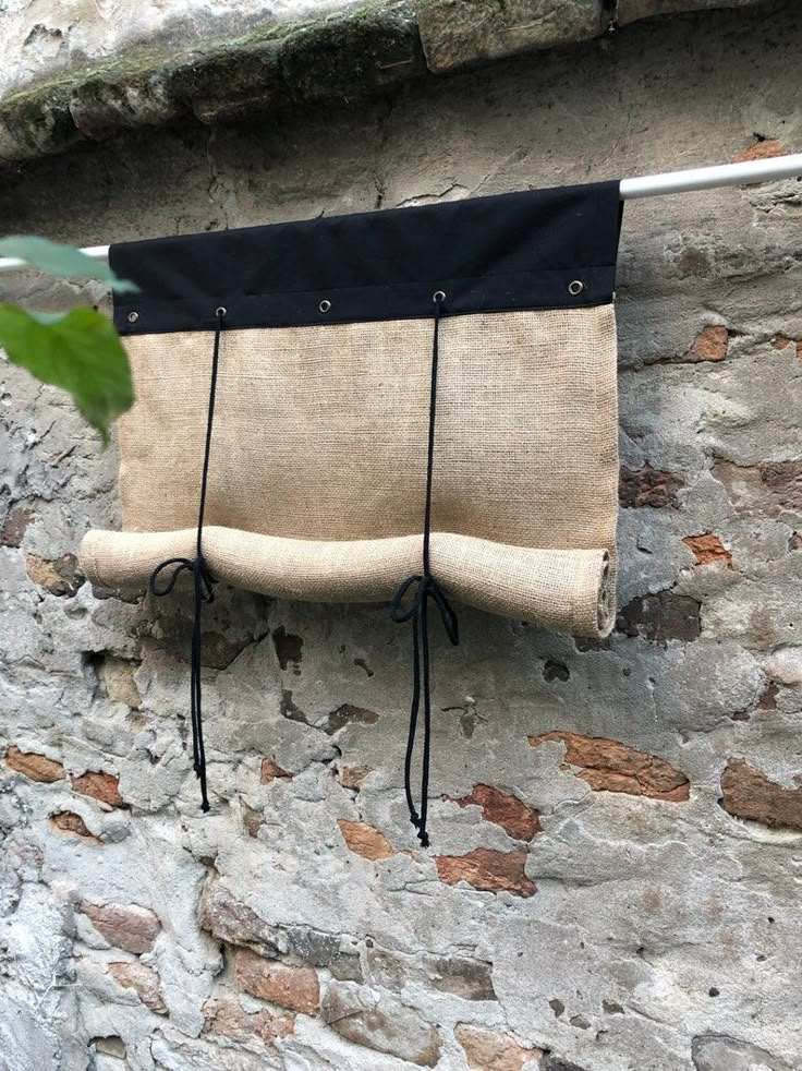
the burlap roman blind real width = 2.3 feet
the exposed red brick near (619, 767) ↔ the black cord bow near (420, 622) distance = 1.2 feet
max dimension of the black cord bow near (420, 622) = 2.5 feet
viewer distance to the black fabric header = 5.5 feet
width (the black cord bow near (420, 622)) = 0.3 feet
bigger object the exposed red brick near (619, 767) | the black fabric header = the black fabric header
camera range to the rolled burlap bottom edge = 5.4 feet
